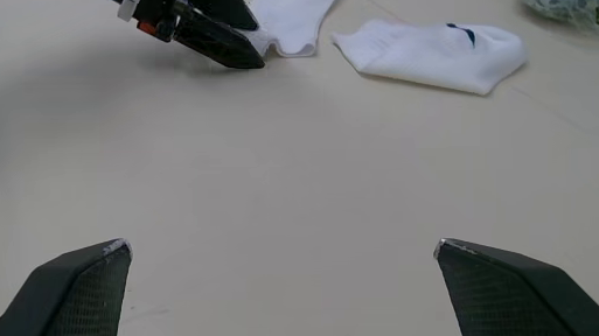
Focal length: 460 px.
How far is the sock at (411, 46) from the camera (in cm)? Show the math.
Physical span: about 13.8 cm
Opposite edges: (347, 35), (518, 66)
Span in pixels = sqrt((518 - 347)^2 + (66 - 35)^2) = 174 px
Depth = focal length * physical span / span in pixels = 460 * 13.8 / 174 = 36.5 cm
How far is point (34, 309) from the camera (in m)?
0.066
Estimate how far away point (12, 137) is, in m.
0.310
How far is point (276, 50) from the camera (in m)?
0.385
